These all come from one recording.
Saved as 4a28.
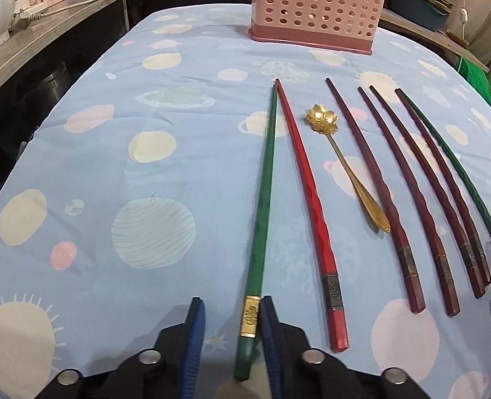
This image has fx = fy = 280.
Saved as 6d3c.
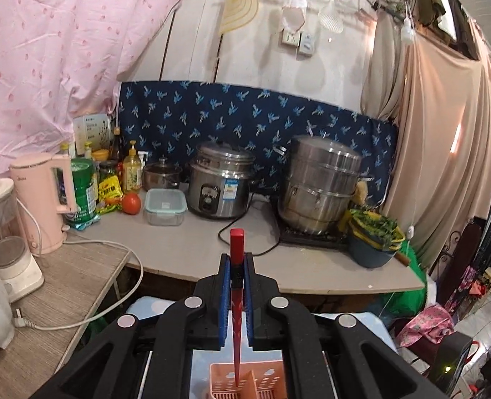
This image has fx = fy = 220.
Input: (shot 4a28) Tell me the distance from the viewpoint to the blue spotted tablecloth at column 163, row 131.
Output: Relative to the camera, the blue spotted tablecloth at column 163, row 131 sits at a depth of 0.199m.
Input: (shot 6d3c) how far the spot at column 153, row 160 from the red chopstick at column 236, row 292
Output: The distance of the spot at column 153, row 160 from the red chopstick at column 236, row 292 is about 1.055m.
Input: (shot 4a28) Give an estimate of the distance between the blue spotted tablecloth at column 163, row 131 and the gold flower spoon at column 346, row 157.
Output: A straight line from the blue spotted tablecloth at column 163, row 131 to the gold flower spoon at column 346, row 157 would be 0.138m long.
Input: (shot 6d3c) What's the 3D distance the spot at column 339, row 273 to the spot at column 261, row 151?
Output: A straight line from the spot at column 339, row 273 to the spot at column 261, row 151 would be 0.647m long.
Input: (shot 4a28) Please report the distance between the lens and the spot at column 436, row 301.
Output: The z-distance from the camera to the spot at column 436, row 301 is 0.128m.
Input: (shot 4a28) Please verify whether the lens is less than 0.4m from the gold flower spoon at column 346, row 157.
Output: Yes
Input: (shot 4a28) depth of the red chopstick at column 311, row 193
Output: Measured from the camera, the red chopstick at column 311, row 193 is 0.167m away.
